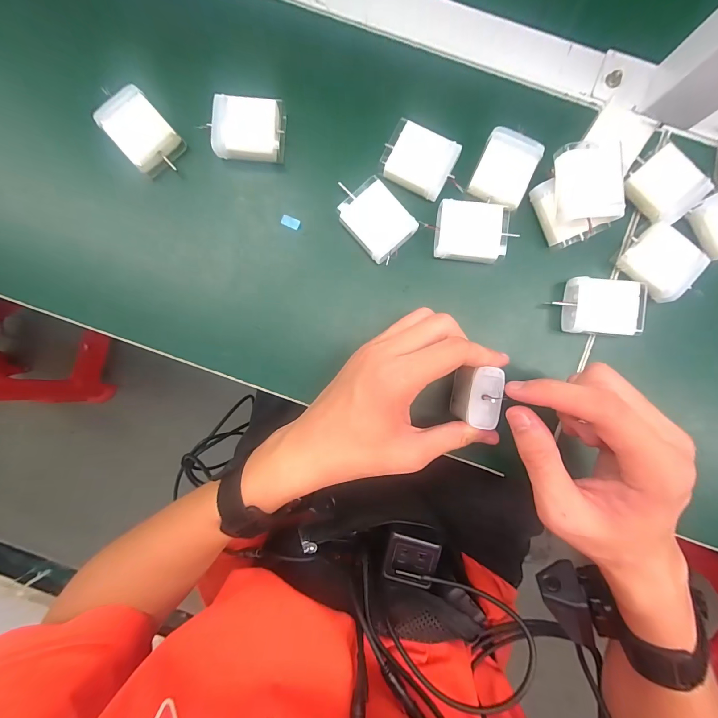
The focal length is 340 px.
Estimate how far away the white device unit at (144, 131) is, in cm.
25.6
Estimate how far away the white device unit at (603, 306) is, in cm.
25.7
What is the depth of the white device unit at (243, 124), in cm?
25.7
